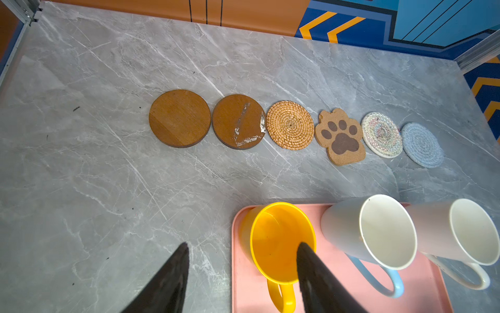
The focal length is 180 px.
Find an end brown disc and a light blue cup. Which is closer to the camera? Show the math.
End brown disc: pixel (179, 112), depth ≈ 32.6 cm
Light blue cup: pixel (367, 225), depth ≈ 28.5 cm
Compare the depths: 28.5 < 32.6
Closer to the camera: light blue cup
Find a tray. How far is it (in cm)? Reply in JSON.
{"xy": [426, 298], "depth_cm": 31.0}
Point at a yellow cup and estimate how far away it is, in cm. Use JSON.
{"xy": [276, 226], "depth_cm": 29.2}
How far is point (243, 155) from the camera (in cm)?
33.5
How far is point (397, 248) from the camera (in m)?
0.24
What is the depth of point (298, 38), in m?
0.46
